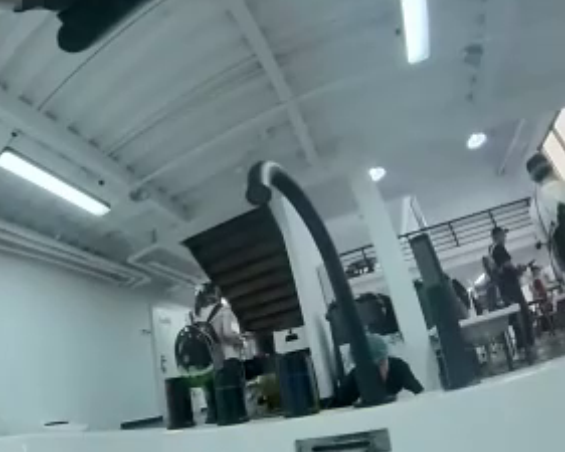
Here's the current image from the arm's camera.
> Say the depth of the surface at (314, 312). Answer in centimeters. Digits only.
299
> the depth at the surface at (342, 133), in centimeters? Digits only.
318
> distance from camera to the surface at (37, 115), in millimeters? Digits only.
1893
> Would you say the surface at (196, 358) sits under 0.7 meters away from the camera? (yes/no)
no
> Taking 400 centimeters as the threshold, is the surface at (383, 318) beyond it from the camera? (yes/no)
no
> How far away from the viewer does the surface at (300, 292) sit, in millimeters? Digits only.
3025
